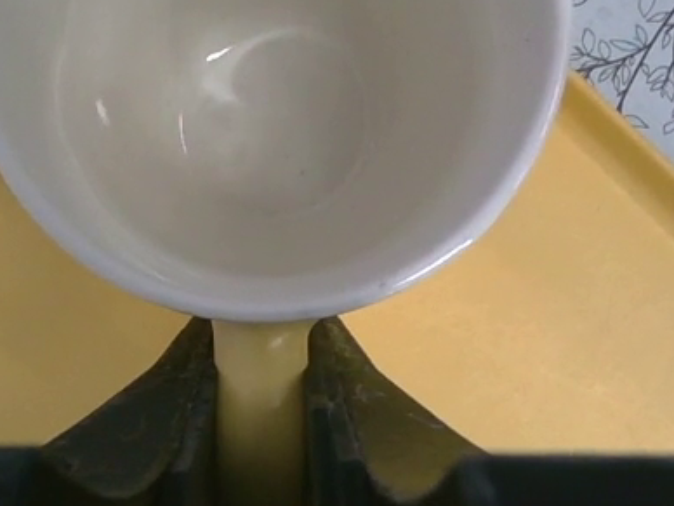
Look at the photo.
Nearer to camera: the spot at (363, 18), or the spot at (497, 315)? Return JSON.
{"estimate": "spot at (363, 18)"}
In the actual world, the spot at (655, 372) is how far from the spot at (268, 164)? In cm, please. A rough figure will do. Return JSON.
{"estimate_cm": 13}
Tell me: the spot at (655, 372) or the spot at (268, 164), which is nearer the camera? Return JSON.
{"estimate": "spot at (268, 164)"}
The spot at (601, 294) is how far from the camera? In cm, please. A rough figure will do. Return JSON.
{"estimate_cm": 20}
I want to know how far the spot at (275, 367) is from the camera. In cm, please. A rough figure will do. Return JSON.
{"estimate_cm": 11}
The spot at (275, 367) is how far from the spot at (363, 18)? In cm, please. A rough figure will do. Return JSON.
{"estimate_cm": 6}
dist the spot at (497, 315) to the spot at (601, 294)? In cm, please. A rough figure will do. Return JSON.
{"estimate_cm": 3}
